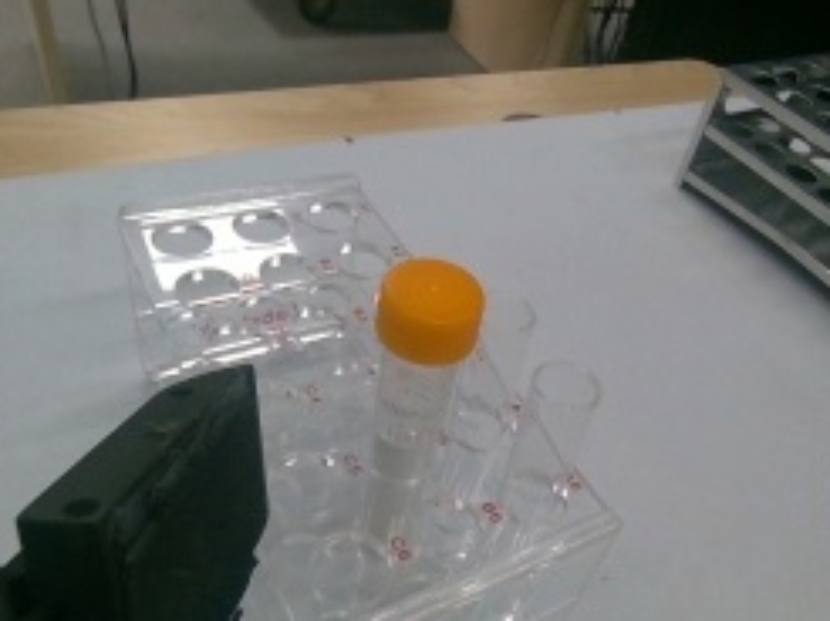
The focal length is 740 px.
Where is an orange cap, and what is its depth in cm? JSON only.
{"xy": [433, 298], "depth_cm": 14.1}
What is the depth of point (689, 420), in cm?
30.9
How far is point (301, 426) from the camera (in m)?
0.180
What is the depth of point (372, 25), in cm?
220.4
